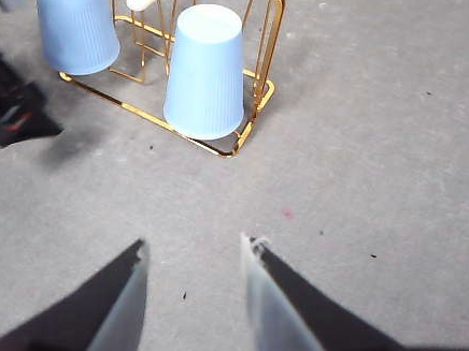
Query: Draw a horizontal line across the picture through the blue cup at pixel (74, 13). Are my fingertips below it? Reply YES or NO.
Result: YES.
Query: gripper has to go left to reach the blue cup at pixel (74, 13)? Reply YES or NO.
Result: YES
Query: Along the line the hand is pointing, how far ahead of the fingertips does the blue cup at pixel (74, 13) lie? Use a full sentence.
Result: Along the tool axis, the blue cup at pixel (74, 13) sits beyond the tool tip by 339 millimeters.
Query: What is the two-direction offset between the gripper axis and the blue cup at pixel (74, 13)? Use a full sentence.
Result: To center the blue cup at pixel (74, 13) on the tool axis, the gripper moves 116 millimeters to the left and 35 millimeters up.
